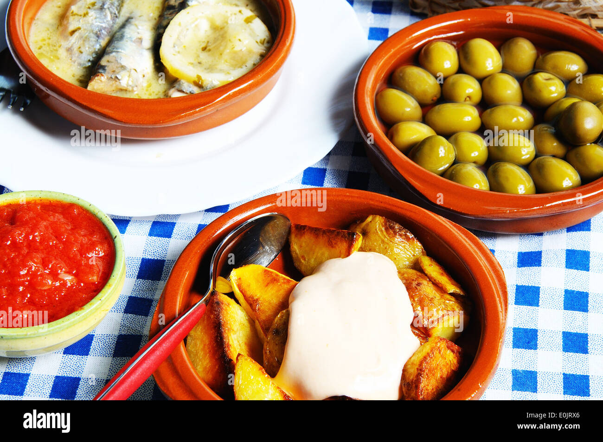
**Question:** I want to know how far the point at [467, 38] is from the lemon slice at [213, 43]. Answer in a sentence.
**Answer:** The point at [467, 38] and the lemon slice at [213, 43] are 14.1 cm apart.

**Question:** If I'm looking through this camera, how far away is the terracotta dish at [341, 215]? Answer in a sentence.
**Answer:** The range from the camera to the terracotta dish at [341, 215] is 38.4 cm.

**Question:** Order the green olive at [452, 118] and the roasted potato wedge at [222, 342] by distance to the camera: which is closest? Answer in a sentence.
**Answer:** Of the green olive at [452, 118] and the roasted potato wedge at [222, 342], the one in front from the camera's view is the roasted potato wedge.

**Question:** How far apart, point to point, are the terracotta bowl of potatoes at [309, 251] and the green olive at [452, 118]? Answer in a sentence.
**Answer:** Measured in 3D, the distance from the terracotta bowl of potatoes at [309, 251] to the green olive at [452, 118] is 11.1 cm.

